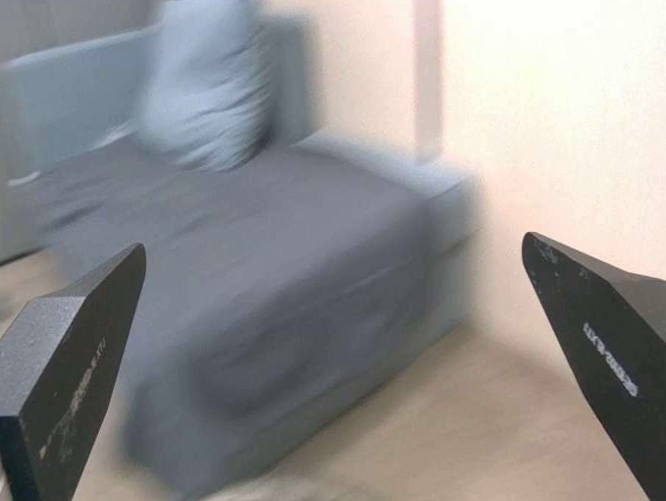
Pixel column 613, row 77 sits 71.8 cm from the camera.
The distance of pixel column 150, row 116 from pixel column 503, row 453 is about 117.4 cm.
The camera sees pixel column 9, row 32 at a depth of 153.8 cm.
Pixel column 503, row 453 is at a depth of 90.4 cm.
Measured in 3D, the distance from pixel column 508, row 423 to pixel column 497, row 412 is 2.9 cm.
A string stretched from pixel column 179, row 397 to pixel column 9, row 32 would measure 141.0 cm.
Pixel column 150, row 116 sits 142.8 cm from the camera.
